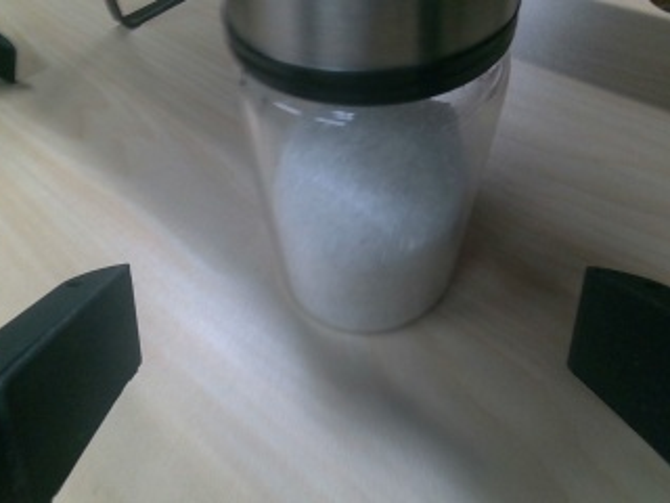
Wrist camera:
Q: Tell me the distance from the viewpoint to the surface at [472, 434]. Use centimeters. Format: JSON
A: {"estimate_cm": 11.8}
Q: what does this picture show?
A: a clear glass shaker with a metal top, partly filled with white grains, stands on a light wood surface between two dark gripper fingers.
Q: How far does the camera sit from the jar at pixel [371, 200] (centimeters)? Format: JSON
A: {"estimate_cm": 9.0}
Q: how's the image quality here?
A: it's a bit soft and grainy, with dim, uneven lighting.
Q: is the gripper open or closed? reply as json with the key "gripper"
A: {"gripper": "open"}
